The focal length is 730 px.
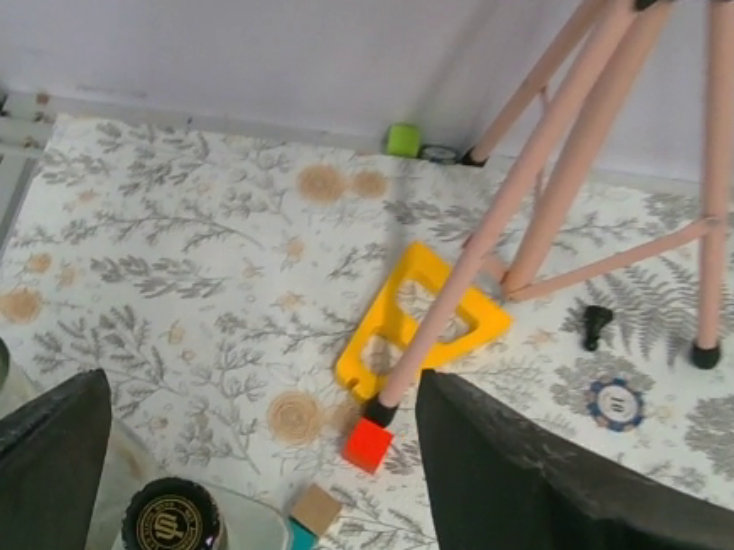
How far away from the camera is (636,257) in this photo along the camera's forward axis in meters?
0.48

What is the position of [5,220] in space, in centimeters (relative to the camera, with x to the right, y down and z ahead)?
(-29.9, -4.6, 56.8)

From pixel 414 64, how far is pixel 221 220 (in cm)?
19.2

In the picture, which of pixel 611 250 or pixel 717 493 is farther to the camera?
pixel 611 250

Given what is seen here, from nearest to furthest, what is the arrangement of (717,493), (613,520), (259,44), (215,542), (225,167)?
(613,520) → (215,542) → (717,493) → (259,44) → (225,167)

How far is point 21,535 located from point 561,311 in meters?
0.52

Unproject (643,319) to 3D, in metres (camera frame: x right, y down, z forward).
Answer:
(0.205, 0.034, 0.577)

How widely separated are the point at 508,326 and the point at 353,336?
0.11 meters

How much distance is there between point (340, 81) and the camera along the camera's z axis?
59.5 cm

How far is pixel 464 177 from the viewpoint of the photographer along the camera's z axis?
24.61 inches

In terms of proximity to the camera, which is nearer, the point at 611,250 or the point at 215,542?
the point at 215,542

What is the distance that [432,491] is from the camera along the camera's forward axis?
140 millimetres

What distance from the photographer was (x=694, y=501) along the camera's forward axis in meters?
0.09

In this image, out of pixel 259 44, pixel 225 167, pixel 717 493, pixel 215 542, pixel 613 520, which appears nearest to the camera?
pixel 613 520

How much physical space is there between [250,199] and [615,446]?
0.33 metres

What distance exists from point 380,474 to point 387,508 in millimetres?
23

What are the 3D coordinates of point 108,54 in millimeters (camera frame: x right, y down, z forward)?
(-214, -183, 582)

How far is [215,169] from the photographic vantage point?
0.60 metres

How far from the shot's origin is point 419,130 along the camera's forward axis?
0.64 m

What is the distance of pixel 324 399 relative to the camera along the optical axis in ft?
1.68

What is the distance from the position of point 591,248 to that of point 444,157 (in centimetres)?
14.0

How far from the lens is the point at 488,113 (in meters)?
0.62

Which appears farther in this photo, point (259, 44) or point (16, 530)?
point (259, 44)
